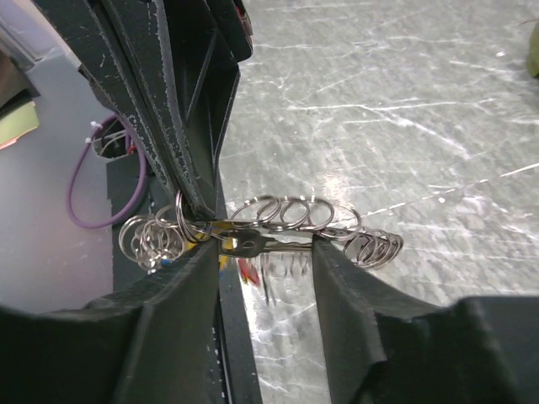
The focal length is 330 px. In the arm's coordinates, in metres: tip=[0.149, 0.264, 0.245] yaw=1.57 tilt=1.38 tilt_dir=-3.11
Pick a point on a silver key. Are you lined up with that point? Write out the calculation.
Silver key: pixel (265, 243)
Going straight down, the gripper lands at: (266, 245)
Error right in the image ≈ -0.001 m
Error up in the image ≈ 0.001 m
Image right, in the arm's axes = (cos(yaw), sin(yaw)) = (cos(1.57), sin(1.57)) = (0.001, 1.000)
Image up, in the arm's axes = (-sin(yaw), cos(yaw)) = (-1.000, 0.001)
Move = error right · image right + error up · image up = -0.001 · (0.001, 1.000) + 0.001 · (-1.000, 0.001) = (-0.001, -0.001) m
Goal = tip + move = (0.149, 0.264) + (-0.001, -0.001) = (0.148, 0.263) m
Length of the move = √((-0.001)² + (-0.001)²) = 0.001 m
Lined up (within 0.02 m)? 0.001 < 0.02, so yes
